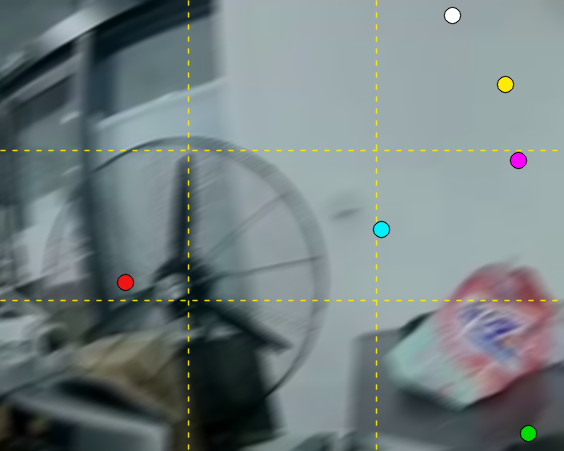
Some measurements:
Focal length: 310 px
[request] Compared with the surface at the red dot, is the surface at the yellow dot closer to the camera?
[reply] yes
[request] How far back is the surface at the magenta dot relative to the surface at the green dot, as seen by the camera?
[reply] 26.7 inches
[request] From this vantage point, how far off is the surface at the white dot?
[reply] 38.7 inches
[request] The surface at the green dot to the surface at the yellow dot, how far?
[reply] 45.9 inches
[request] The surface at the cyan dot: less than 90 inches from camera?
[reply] yes
